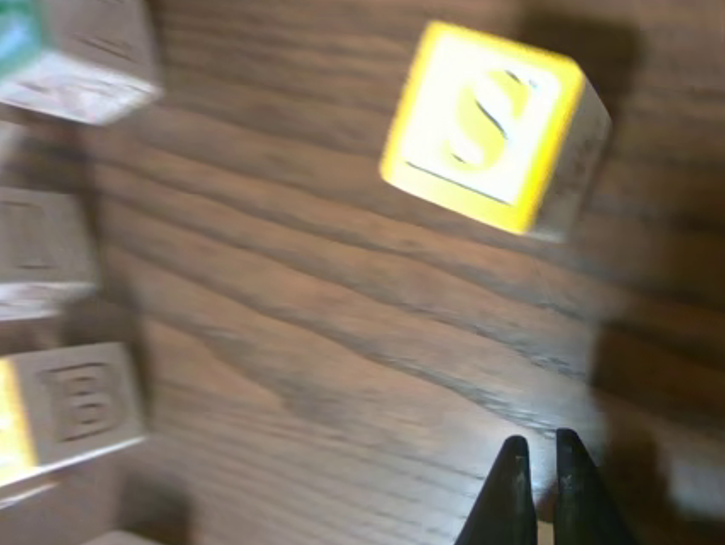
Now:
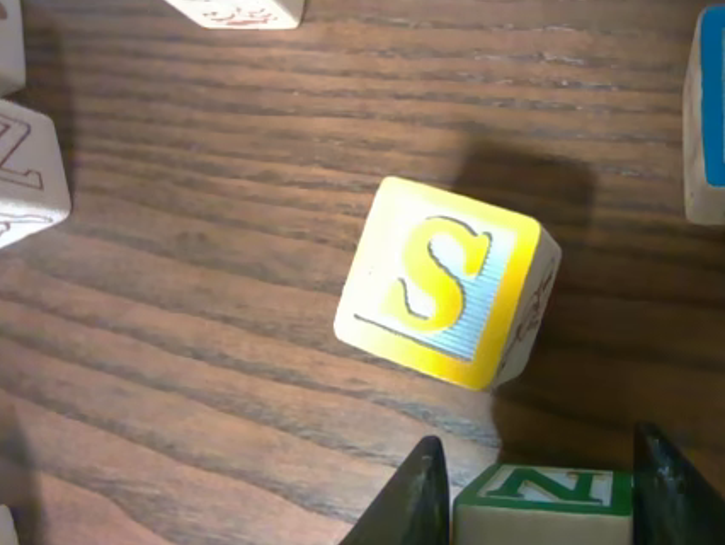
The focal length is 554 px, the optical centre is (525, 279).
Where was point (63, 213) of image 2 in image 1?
[154, 86]
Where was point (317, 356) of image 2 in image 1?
[375, 219]
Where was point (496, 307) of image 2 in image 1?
[536, 152]
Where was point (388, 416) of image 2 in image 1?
[439, 276]
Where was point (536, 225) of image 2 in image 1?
[579, 72]
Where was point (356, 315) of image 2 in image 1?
[408, 163]
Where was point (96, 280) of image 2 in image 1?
[184, 149]
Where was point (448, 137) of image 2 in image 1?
[503, 2]
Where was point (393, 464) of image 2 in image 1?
[443, 320]
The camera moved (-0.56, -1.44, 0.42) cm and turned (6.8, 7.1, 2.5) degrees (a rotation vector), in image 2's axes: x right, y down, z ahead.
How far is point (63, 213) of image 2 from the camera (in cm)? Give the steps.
Same point in image 1: (154, 86)
Lens distortion: small
Without the rotation = (154, 86) rotated by (-6.8, -7.1, -2.5) degrees = (53, 161)
Shift in y = 161 - 213 = -52 px
Pixels from centre = 161 - 279 = -118 px
Depth = (focal length * move down - pixels from centre * move ahead) / shift = (554 * (-1.44) - (-118) * 0.42) / (-52) = (-797.76 - (-49.56)) / (-52) = -748.2 / (-52) = 14.4 cm
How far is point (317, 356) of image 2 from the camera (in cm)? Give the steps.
Same point in image 1: (375, 219)
Lens distortion: small
Without the rotation = (375, 219) rotated by (-6.8, -7.1, -2.5) degrees = (298, 292)
Shift in y = 292 - 356 = -64 px
Pixels from centre = 292 - 279 = 13 px
Depth = (focal length * move down - pixels from centre * move ahead) / shift = (554 * (-1.44) - 13 * 0.42) / (-64) = (-797.76 - 5.46) / (-64) = -803.22 / (-64) = 12.6 cm
